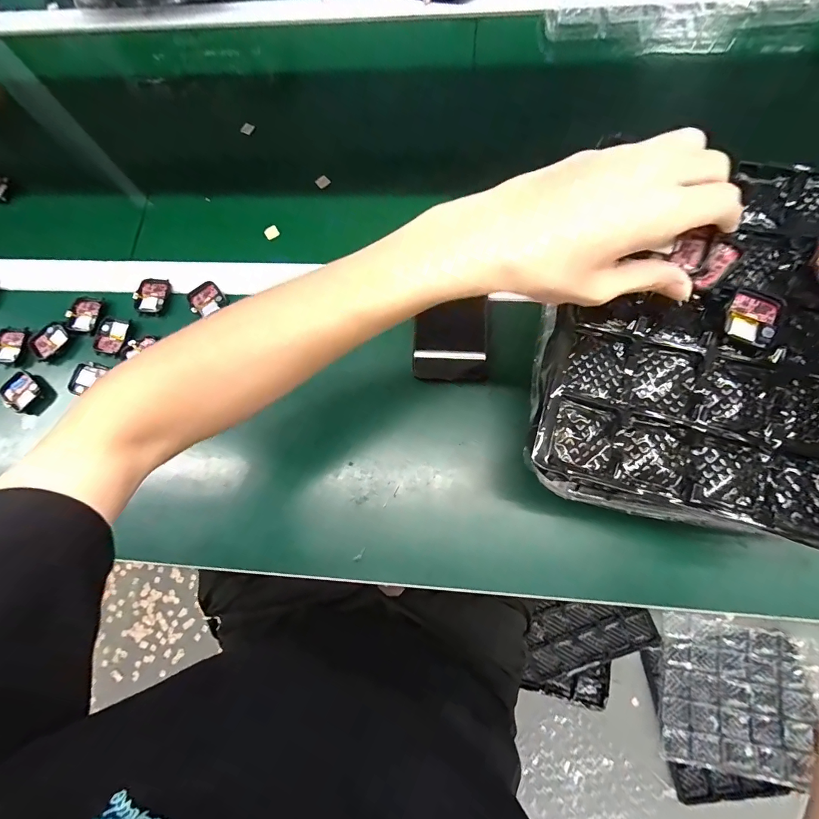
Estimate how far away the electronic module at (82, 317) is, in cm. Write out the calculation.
Edge pixels: (64, 315), (101, 315)
Actual size ≈ 4.3 cm
Size in pixels = 101 − 64 = 37 px
Focal length ≈ 410 px
Distance from the camera = focal length × actual size ÷ size in pixels = 410 × 4.3 ÷ 37 = 47.6 cm
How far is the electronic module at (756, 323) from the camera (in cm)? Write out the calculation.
Edge pixels: (726, 312), (777, 328)
Actual size ≈ 3.8 cm
Size in pixels = √((777 − 726)² + (328 − 312)²) = 53 px
Distance from the camera = focal length × actual size ÷ size in pixels = 410 × 3.8 ÷ 53 = 29.4 cm
